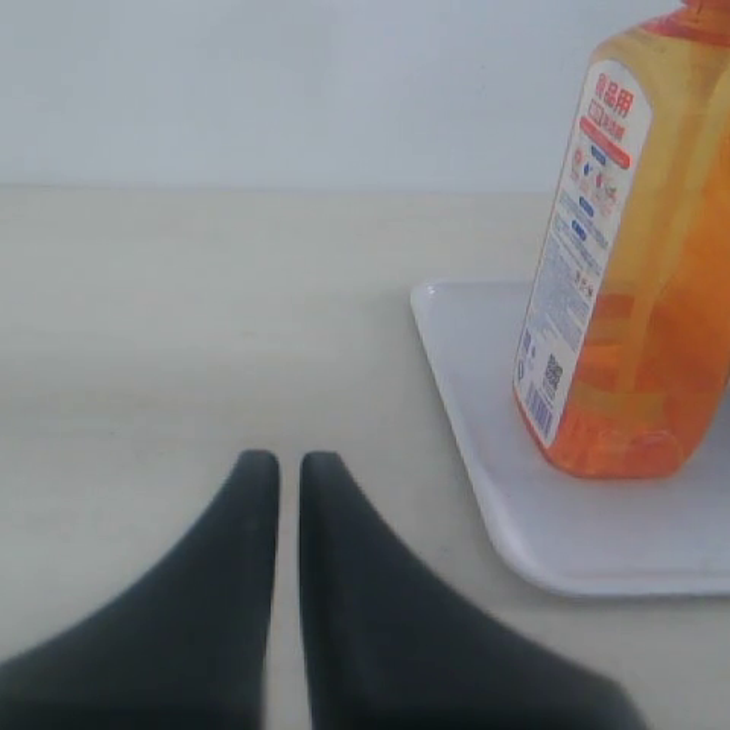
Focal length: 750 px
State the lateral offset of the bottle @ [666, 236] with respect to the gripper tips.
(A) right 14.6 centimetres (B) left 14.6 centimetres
(A)

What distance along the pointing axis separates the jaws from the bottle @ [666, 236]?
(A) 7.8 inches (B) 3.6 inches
(A)

